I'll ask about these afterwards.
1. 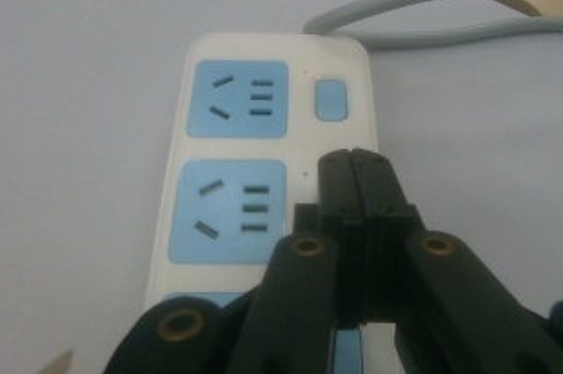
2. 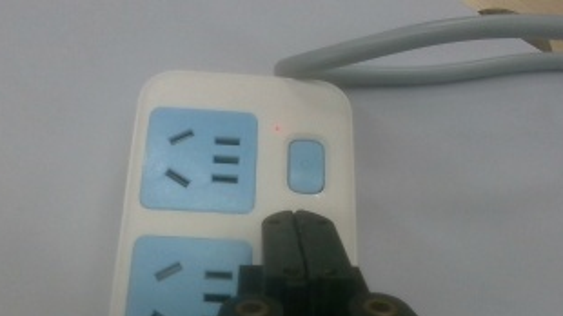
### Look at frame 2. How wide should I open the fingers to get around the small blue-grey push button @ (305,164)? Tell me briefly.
The width across the small blue-grey push button @ (305,164) works out to 1.2 centimetres.

